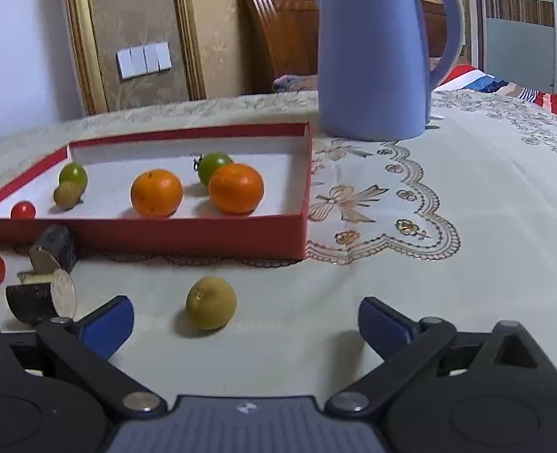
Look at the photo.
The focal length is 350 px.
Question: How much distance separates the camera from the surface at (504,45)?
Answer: Roughly 2.551 metres.

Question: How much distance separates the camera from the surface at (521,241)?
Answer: Roughly 0.219 metres.

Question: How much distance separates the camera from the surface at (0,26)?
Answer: Roughly 0.688 metres.

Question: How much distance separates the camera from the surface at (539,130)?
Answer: Roughly 0.437 metres.

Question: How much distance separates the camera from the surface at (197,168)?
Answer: Roughly 0.306 metres.

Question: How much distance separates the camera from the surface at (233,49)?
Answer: Roughly 1.192 metres.

